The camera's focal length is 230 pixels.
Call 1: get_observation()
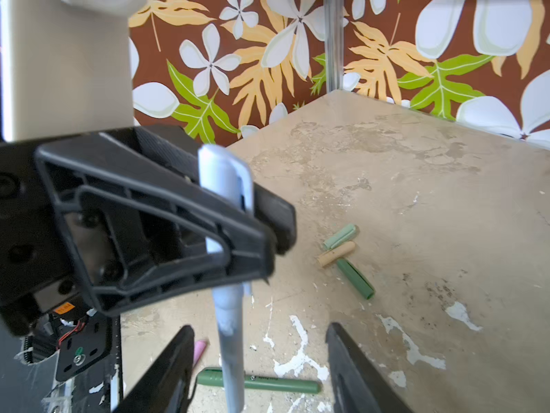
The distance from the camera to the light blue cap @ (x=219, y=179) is seven centimetres.
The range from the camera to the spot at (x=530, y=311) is twenty-six centimetres.
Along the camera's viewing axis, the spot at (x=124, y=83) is eleven centimetres out.
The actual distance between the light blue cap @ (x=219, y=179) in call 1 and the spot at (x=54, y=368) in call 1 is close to forty-four centimetres.
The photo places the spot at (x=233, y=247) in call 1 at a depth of seven centimetres.
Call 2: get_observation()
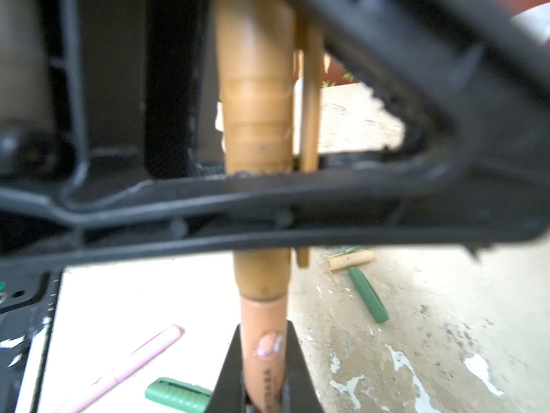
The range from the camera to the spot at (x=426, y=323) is twenty-six centimetres.
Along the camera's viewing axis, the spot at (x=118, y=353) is twenty-one centimetres out.
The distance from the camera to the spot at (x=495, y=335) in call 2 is twenty-six centimetres.
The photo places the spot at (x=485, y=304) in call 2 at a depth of twenty-eight centimetres.
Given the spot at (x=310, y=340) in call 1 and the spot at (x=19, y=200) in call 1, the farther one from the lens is the spot at (x=310, y=340) in call 1.
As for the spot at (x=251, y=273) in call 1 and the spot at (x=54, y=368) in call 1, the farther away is the spot at (x=54, y=368) in call 1.
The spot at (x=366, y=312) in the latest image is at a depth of twenty-six centimetres.
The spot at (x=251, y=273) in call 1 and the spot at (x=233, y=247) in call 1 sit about one centimetre from each other.
